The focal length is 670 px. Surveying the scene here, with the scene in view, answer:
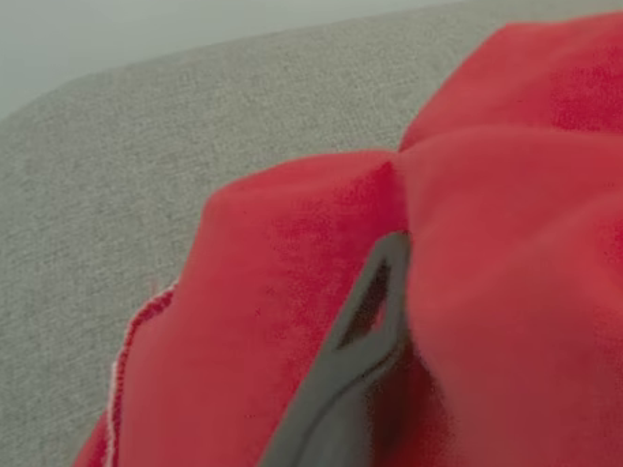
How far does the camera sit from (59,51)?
431 millimetres

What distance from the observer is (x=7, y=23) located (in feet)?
1.348

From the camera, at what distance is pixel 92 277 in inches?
7.05

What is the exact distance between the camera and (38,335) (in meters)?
0.175

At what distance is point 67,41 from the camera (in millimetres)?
425
